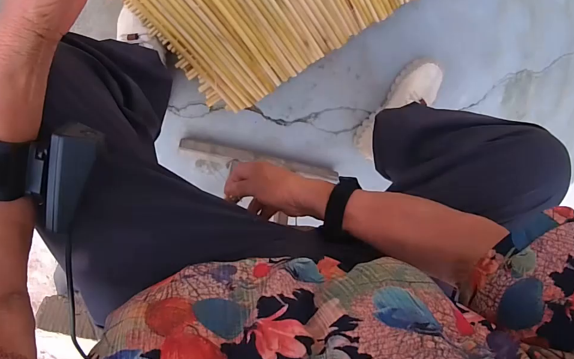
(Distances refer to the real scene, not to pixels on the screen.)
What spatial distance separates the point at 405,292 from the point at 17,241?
249 mm

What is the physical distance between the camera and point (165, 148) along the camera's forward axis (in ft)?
2.23

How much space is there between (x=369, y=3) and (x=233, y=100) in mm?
297

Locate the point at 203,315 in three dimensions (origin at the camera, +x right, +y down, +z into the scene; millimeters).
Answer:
(-47, 80, 200)

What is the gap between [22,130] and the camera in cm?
17.4

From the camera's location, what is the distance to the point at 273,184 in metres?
0.42

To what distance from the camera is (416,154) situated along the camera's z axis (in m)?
0.53

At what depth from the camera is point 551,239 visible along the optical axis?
0.19 m

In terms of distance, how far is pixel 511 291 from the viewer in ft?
0.63

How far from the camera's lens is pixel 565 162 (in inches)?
13.75

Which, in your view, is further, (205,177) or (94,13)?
(205,177)

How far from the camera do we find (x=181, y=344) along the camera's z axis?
0.18 m

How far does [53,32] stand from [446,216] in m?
0.34

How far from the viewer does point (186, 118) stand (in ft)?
2.22

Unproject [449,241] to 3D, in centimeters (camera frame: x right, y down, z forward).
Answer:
(14.7, 5.7, 30.8)

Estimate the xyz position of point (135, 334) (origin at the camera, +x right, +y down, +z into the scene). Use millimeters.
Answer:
(-82, 87, 180)

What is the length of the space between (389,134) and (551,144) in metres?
0.28

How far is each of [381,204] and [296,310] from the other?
0.19 m

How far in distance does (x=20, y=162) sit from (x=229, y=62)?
444mm
